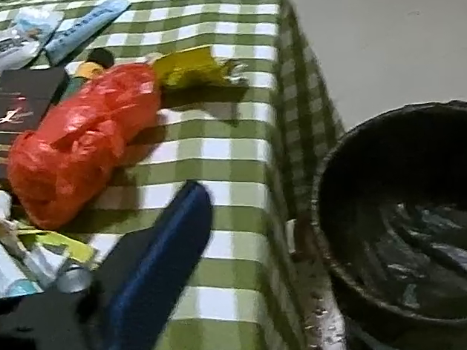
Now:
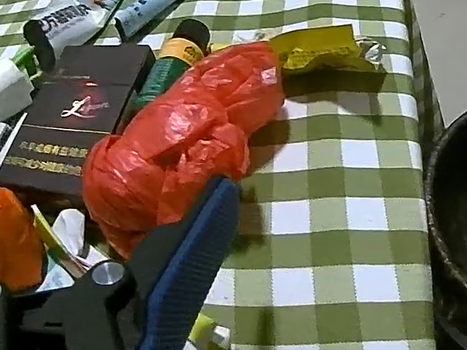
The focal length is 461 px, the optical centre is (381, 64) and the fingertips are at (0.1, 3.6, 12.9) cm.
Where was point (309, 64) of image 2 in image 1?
[182, 80]
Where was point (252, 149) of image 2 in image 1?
[133, 144]
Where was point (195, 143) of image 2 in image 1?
[84, 133]
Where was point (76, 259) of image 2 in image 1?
[4, 227]
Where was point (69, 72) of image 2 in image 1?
[5, 90]
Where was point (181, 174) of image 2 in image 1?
[73, 155]
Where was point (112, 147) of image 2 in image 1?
[28, 138]
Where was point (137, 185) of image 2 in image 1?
[43, 163]
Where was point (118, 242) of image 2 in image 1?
[32, 211]
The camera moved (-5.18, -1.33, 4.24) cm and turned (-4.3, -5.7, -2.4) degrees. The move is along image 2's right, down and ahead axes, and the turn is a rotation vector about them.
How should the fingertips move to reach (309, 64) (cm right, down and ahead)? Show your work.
Match in image 1: (182, 80)
Lens distortion: too large to triangulate
Depth by eye ≈ 20.0 cm
Right of the camera = (x - centre x) × depth / focal length = (309 - 381) × 20.0 / 461 = -3.1 cm
Down from the camera = (y - centre y) × depth / focal length = (64 - 64) × 20.0 / 461 = 0.0 cm
From the fingertips = (right, down, depth) - fingertips = (-3.1, 0.0, 20.0) - (0.1, 3.6, 12.9) = (-3.2, -3.6, 7.1) cm
Between the fingers? no
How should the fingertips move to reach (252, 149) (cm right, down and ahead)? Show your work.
Match in image 1: (133, 144)
Lens distortion: too large to triangulate
Depth by eye ≈ 18.1 cm
Right of the camera ≈ -5.3 cm
Down from the camera ≈ 3.5 cm
From the fingertips = (right, down, depth) - fingertips = (-5.3, 3.5, 18.1) - (0.1, 3.6, 12.9) = (-5.4, -0.1, 5.2) cm
Between the fingers? no
